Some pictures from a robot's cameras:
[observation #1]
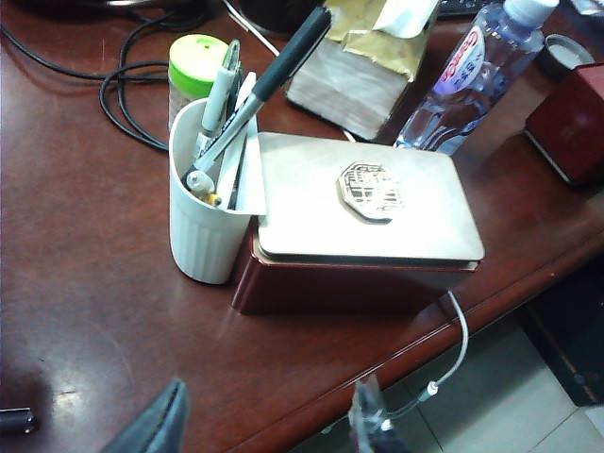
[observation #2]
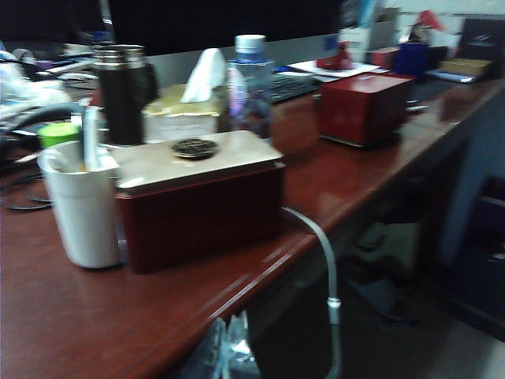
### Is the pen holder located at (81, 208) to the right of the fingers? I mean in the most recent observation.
No

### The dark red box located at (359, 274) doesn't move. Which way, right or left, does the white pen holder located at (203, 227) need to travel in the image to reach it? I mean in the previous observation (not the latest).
Right

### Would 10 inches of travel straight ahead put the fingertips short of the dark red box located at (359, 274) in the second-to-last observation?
No

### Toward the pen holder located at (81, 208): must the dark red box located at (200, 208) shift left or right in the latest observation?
Left

